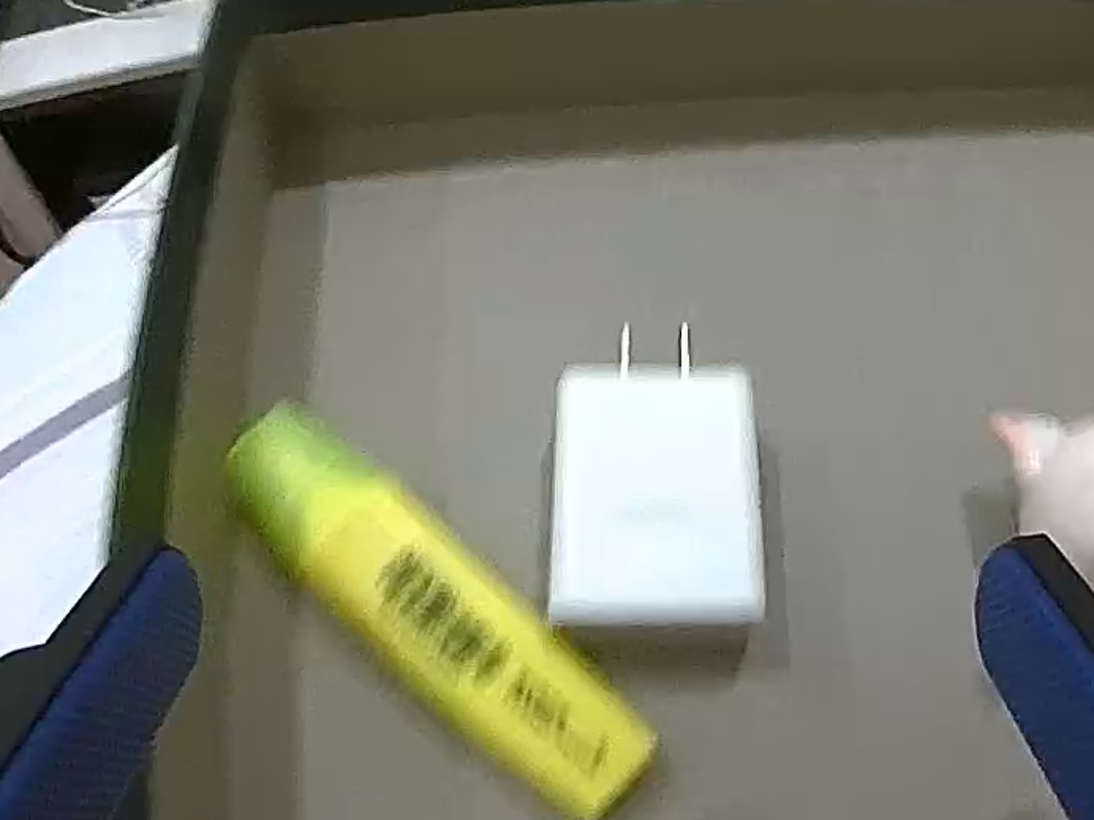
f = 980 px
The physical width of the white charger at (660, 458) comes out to 39 millimeters.
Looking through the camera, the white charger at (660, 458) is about 185 millimeters away.
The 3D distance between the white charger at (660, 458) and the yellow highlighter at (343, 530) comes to 64 millimeters.
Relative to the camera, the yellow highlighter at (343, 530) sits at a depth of 183 millimeters.
